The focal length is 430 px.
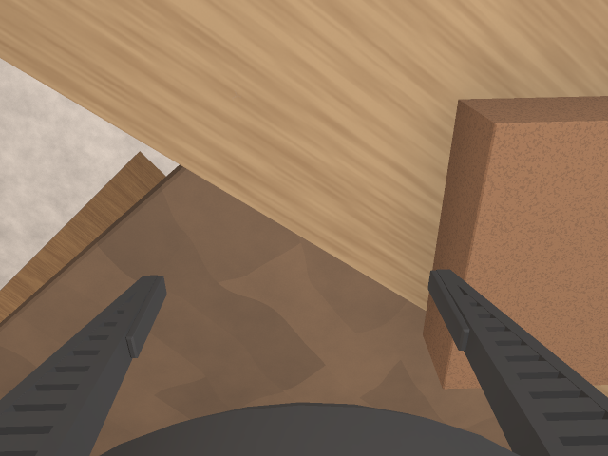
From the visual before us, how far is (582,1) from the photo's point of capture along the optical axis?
205 mm

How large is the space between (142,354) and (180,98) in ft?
0.630

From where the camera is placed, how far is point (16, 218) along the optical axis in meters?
1.170

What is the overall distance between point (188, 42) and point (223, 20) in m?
0.021

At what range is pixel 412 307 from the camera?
0.296 meters

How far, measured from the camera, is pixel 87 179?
3.669 feet

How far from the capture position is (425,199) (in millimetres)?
254

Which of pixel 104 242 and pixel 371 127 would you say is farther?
pixel 104 242

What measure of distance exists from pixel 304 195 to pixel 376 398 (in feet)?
0.615

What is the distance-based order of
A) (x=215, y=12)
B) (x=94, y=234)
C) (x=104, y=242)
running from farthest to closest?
1. (x=94, y=234)
2. (x=104, y=242)
3. (x=215, y=12)

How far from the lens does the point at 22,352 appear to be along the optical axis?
31.1 cm

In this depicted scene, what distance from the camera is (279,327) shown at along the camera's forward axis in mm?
303

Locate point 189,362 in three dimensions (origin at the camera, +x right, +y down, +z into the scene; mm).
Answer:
(-85, 100, 318)

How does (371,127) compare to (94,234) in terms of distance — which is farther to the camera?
(94,234)

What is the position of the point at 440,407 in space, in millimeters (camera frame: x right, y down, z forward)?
(110, 145, 346)

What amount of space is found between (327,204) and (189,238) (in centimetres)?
8.9

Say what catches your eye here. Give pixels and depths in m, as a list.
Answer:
- box (528, 227): 0.208 m

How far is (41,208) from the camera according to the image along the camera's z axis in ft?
3.796
